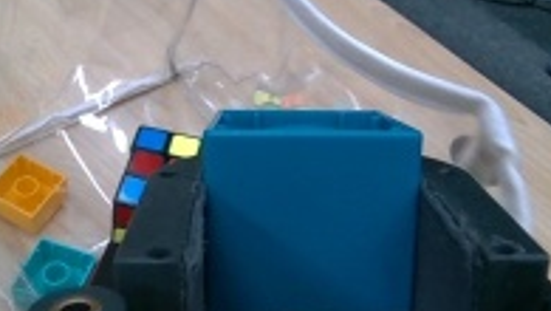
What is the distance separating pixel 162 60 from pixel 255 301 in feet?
1.23

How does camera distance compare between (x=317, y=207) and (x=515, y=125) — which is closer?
(x=317, y=207)

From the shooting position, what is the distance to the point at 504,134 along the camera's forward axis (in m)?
0.17

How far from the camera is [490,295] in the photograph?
7.1 centimetres

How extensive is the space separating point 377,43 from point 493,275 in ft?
1.53

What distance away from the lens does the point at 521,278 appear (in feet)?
0.23

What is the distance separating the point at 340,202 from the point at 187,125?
33.1 cm

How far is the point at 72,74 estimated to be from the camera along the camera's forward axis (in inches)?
16.35

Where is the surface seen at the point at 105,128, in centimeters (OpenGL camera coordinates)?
(-11.0, 1.7, -39.6)

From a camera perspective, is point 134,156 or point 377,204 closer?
point 377,204

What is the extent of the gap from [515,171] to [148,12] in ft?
1.05

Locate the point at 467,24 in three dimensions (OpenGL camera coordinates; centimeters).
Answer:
(53.4, 36.6, -173.3)

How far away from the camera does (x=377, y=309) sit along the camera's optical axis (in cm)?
9.1

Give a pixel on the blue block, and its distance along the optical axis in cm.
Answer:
[312, 210], 9.0 cm

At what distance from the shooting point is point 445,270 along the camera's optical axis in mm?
80

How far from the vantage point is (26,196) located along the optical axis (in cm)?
32.7

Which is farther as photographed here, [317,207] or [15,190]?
[15,190]

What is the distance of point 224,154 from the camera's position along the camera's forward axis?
0.09m
